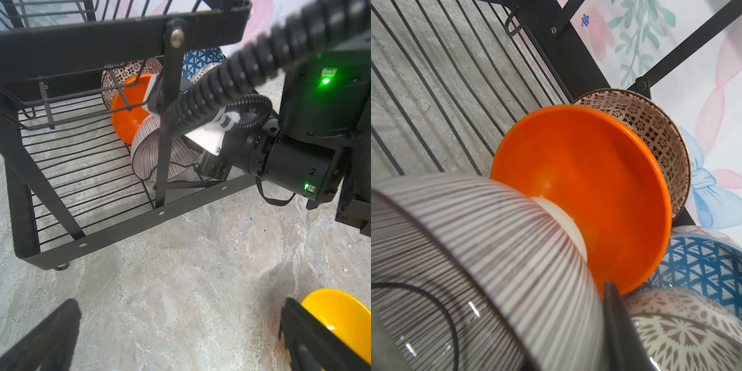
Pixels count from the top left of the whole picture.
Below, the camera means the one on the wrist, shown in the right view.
[request] gripper to the mosaic bowl near (662, 125): go left or go right? Return JSON.
[reply] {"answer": "right"}
[request] please estimate depth for the mosaic bowl near (662, 125)
[mm] Return JSON.
[reply] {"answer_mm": 156}
[request] wrist cam: the mosaic bowl near (662, 125) above or below the jaws' center line, how far
[mm] Return JSON. Use signs: + is up.
[reply] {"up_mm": 37}
